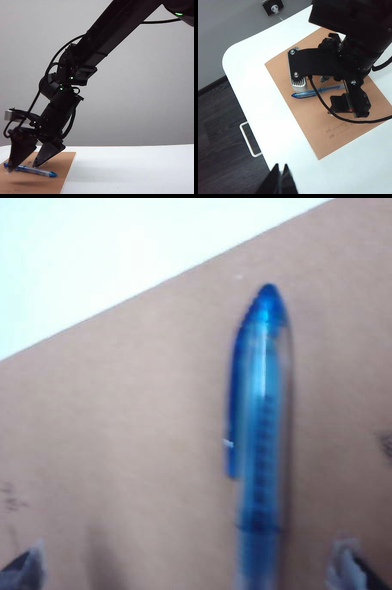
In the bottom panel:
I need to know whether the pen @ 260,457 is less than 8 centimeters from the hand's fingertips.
Yes
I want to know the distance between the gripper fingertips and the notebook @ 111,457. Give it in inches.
About 2.0 inches
